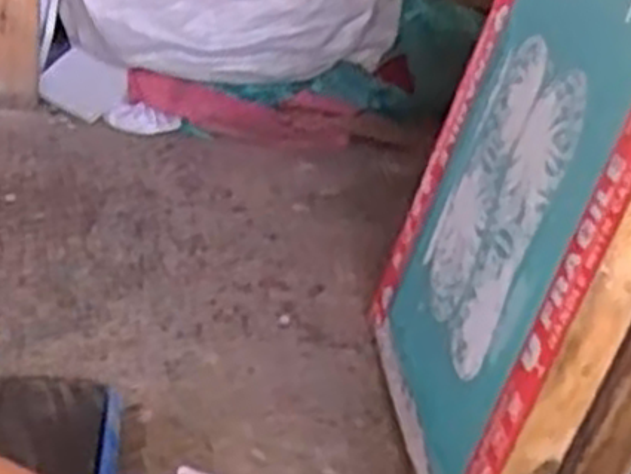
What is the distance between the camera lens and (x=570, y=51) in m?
0.820

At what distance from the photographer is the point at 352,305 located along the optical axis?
1154mm

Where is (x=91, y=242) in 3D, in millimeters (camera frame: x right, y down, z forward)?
(-255, 7, 1188)

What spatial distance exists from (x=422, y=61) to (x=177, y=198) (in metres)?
0.564

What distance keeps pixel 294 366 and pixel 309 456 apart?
129 millimetres

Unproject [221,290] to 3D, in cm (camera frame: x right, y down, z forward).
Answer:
(-10.1, 5.6, 113.0)

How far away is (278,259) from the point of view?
1219mm

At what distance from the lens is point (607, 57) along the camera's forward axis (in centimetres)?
75.8

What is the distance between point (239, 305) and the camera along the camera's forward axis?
3.657 feet

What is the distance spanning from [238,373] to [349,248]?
0.275 meters

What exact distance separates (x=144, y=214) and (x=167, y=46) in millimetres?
287

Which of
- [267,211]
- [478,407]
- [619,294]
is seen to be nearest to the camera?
[619,294]

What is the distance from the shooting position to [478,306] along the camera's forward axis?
87.2cm

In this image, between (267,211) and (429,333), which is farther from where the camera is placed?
(267,211)

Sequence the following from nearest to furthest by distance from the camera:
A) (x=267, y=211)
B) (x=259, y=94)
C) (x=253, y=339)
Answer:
(x=253, y=339)
(x=267, y=211)
(x=259, y=94)

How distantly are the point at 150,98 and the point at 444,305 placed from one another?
692 mm

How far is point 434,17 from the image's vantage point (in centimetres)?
170.5

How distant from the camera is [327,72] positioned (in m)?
1.497

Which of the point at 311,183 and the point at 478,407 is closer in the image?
the point at 478,407

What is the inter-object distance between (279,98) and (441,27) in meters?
0.365

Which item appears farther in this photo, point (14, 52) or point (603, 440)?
point (14, 52)

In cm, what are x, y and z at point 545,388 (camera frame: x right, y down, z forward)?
(15.0, 9.9, 74.0)

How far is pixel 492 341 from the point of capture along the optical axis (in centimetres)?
82.9
